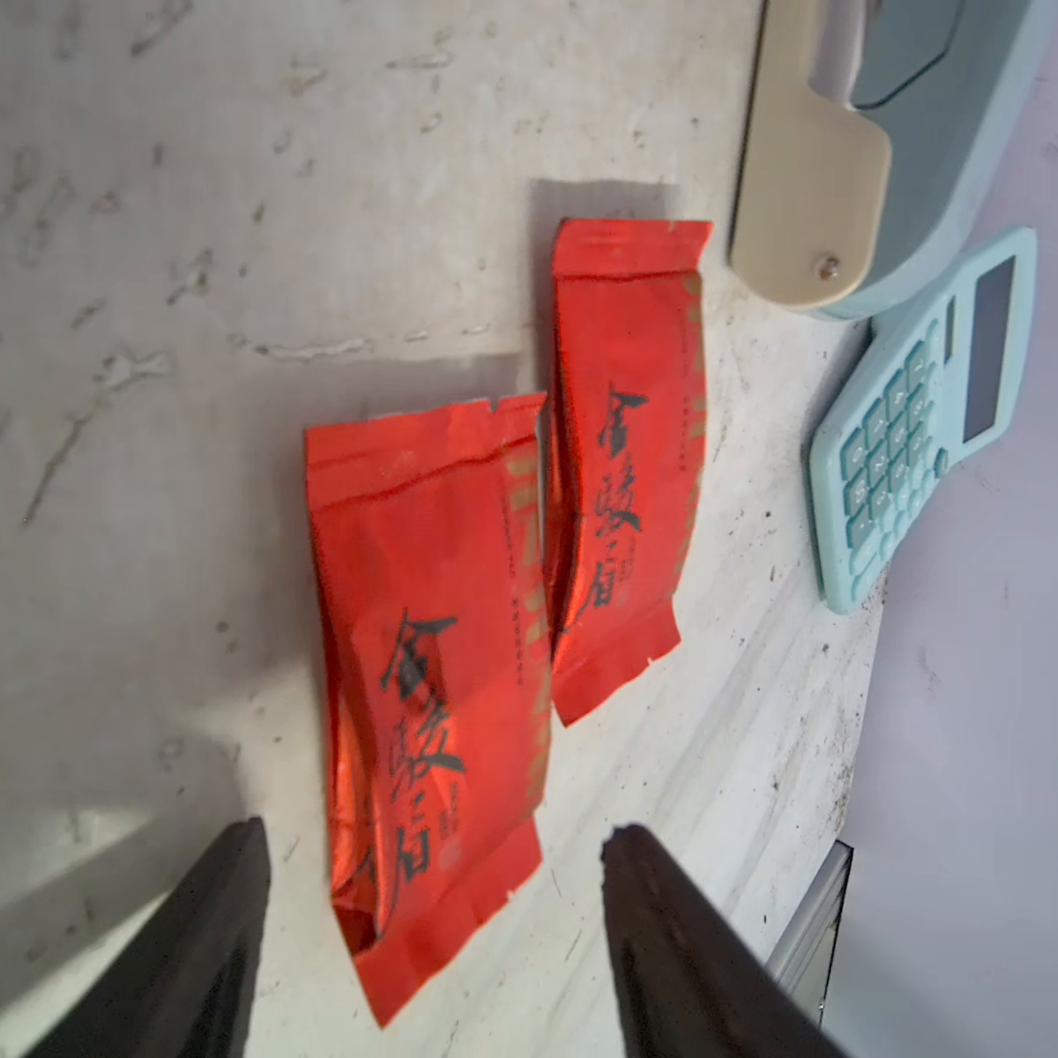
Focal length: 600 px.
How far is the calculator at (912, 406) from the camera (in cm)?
26.6
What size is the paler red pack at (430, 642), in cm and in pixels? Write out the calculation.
True size ~ 10.5 cm
Opposite edges: (424, 414), (439, 970)
Size in the image = sqrt((439 - 424)**2 + (970 - 414)**2) = 556 px
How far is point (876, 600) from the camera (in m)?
0.398
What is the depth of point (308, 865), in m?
0.114
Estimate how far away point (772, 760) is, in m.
0.307
